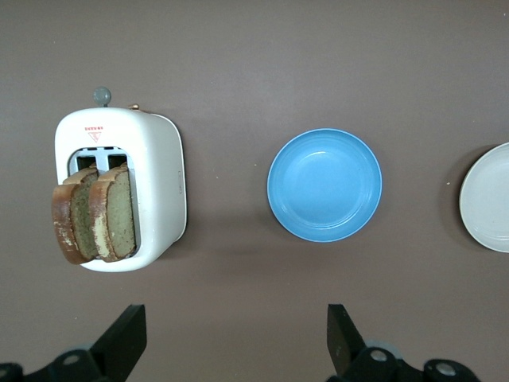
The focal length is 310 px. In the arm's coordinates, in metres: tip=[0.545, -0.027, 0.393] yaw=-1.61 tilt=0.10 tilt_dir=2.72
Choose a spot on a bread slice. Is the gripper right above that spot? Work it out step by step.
Bread slice: pixel (69, 204)
Where the gripper would land: (259, 188)
Offset right in the picture ≈ -0.203 m
Offset up in the picture ≈ 0.022 m (measured in the arm's xy plane; from this camera angle, the point appears below the landing spot)
Picture right, in the arm's axes = (cos(yaw), sin(yaw)) = (cos(-1.61), sin(-1.61)) = (-0.039, -0.999)
Picture up, in the arm's axes = (-sin(yaw), cos(yaw)) = (0.999, -0.039)
Move = offset right × picture right + offset up × picture up = -0.203 × (-0.039, -0.999) + 0.022 × (0.999, -0.039) = (0.030, 0.202) m
Goal = tip + move = (0.545, -0.027) + (0.030, 0.202) = (0.575, 0.175) m
Length of the move = √(0.030² + 0.202²) = 0.204 m
Lined up (within 0.02 m)? 0.204 ≥ 0.02, so no
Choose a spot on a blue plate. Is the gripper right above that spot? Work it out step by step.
Blue plate: pixel (324, 183)
Where the gripper would land: (259, 188)
Offset right in the picture ≈ 0.115 m
Offset up in the picture ≈ 0.009 m
Picture right, in the arm's axes = (cos(yaw), sin(yaw)) = (cos(-1.61), sin(-1.61)) = (-0.039, -0.999)
Picture up, in the arm's axes = (-sin(yaw), cos(yaw)) = (0.999, -0.039)
Move = offset right × picture right + offset up × picture up = 0.115 × (-0.039, -0.999) + 0.009 × (0.999, -0.039) = (0.005, -0.115) m
Goal = tip + move = (0.545, -0.027) + (0.005, -0.115) = (0.550, -0.142) m
Length of the move = √(0.005² + (-0.115)²) = 0.115 m
Lined up (within 0.02 m)? 0.115 ≥ 0.02, so no
